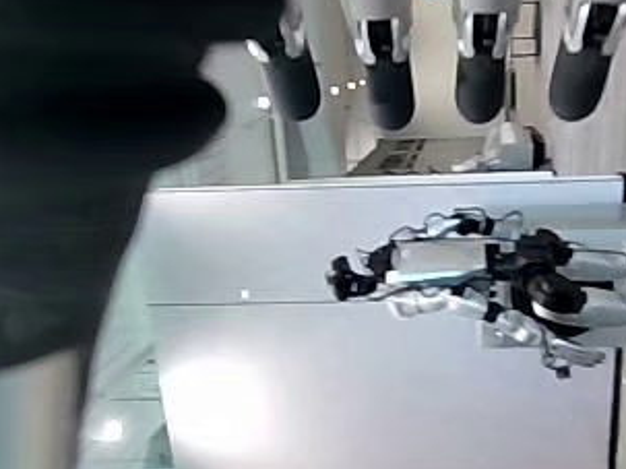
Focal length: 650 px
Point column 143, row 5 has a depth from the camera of 63 mm.
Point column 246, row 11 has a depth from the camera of 70 mm.
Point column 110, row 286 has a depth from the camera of 88 mm.
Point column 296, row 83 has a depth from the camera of 180 mm.
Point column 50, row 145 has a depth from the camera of 67 mm.
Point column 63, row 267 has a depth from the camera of 77 mm.
